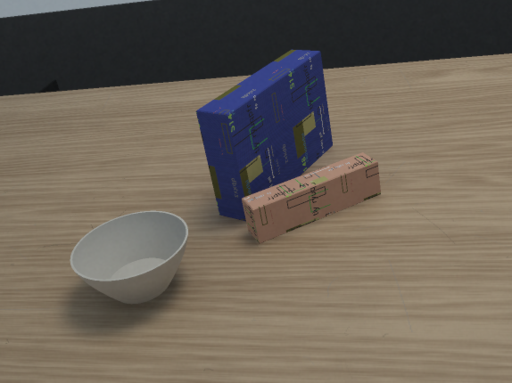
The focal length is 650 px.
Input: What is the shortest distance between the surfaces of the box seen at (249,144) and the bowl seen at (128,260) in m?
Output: 0.06 metres
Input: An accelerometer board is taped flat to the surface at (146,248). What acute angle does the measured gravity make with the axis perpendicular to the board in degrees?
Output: 56°
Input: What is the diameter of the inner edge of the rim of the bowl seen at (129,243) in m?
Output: 0.08 metres
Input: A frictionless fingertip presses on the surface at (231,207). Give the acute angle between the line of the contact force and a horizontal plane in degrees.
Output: 0°
